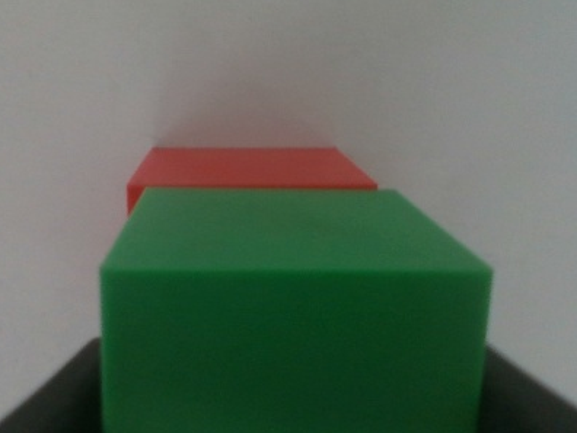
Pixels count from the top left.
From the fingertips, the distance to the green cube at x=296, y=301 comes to 3.7 centimetres.
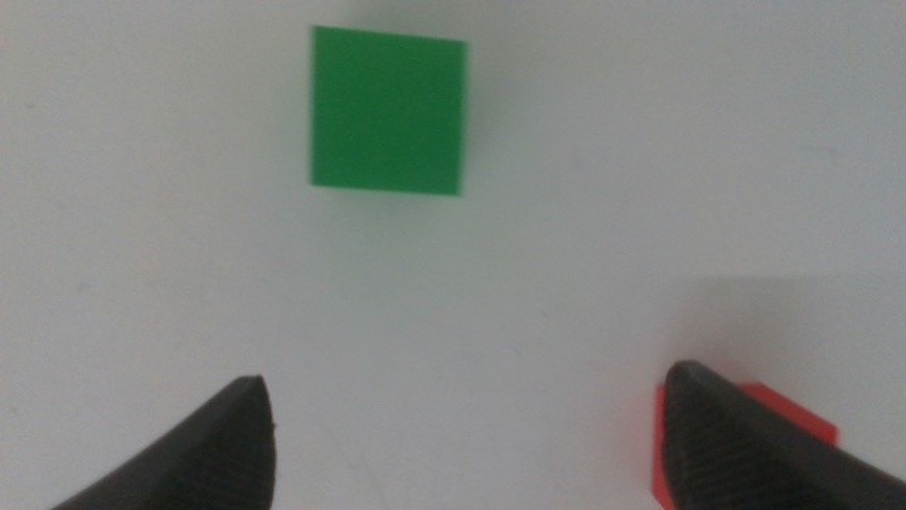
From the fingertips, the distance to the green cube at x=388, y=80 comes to 12.6 centimetres.
